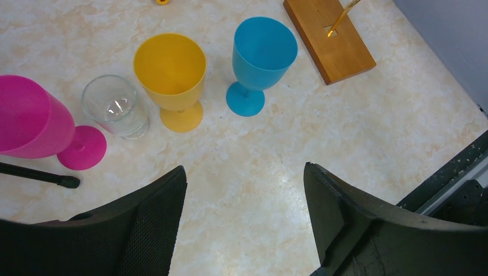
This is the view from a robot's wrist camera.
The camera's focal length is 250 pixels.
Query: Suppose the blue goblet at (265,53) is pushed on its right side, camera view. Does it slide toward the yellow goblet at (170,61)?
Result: yes
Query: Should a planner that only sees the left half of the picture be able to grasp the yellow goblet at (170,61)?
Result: yes
